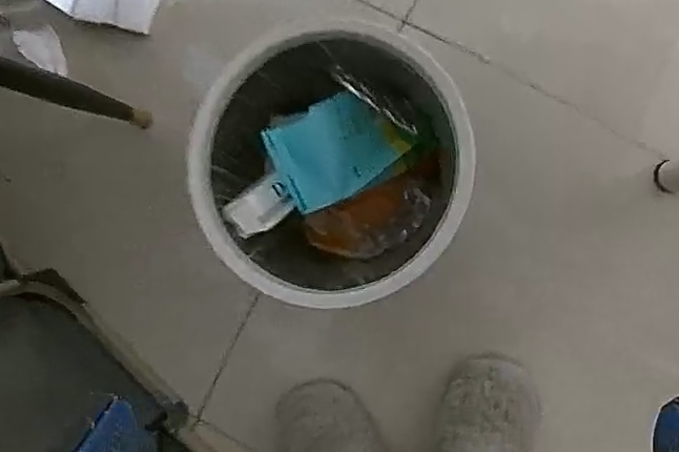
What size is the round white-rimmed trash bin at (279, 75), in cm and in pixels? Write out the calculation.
True size ~ 24.7 cm
Opposite edges: (188, 173), (474, 157)
Size in the image = sqrt((474 - 188)**2 + (173 - 157)**2) = 286 px
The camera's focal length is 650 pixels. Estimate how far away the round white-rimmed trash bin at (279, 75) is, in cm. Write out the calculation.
Distance from the camera = focal length * true size / size in the image = 650 * 24.7 / 286 = 56.1 cm
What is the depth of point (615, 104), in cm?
77.2
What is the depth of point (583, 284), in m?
0.772
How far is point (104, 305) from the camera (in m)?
0.826
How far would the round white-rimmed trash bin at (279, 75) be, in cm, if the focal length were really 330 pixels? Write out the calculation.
Distance from the camera = focal length * true size / size in the image = 330 * 24.7 / 286 = 28.5 cm
